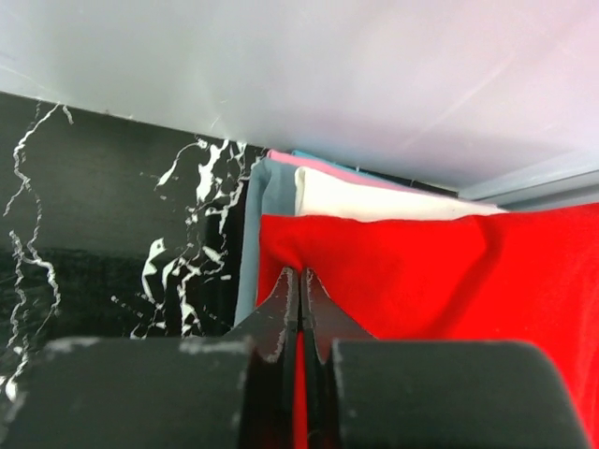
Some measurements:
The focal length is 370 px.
**Question:** Of the surface at <504, 299> and the surface at <225, 53>, which sits deeper in the scene?
**Answer:** The surface at <504, 299>

**Question:** How far from the camera would you say the surface at <279, 268> is?
**Answer:** 155 millimeters

**Question:** I'd like the distance from the camera to the surface at <281, 415>.
**Answer:** 61 millimeters

**Question:** Range to the surface at <151, 31>?
**Answer:** 143 millimeters

**Question:** So is the surface at <497, 252> further from the camera than 300 millimeters, would you say? (Y/N)
**Answer:** N

